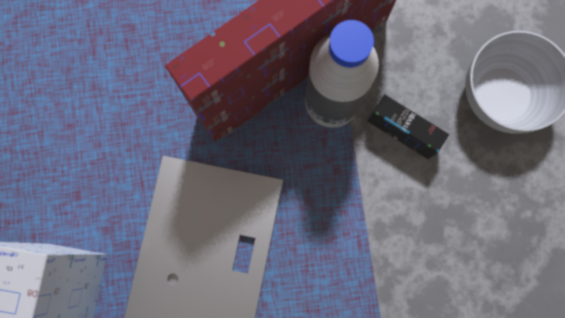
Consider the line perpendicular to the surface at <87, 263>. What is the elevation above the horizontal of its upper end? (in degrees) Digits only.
0

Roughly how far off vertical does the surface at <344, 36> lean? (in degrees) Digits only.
90

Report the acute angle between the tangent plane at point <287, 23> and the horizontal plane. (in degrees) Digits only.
0

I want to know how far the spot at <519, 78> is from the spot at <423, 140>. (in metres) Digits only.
0.129

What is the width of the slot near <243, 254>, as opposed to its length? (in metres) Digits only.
0.015

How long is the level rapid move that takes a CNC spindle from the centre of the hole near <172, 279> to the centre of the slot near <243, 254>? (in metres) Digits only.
0.067

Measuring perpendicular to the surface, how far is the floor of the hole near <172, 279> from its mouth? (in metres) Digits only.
0.007

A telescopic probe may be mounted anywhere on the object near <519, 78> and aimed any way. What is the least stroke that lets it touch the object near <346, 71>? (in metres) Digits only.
0.091

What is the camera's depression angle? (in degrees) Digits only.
81

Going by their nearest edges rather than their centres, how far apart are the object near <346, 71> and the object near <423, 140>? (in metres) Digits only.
0.012

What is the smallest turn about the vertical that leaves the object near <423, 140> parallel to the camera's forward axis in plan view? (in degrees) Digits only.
57

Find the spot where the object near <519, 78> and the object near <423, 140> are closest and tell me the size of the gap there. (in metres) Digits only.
0.033

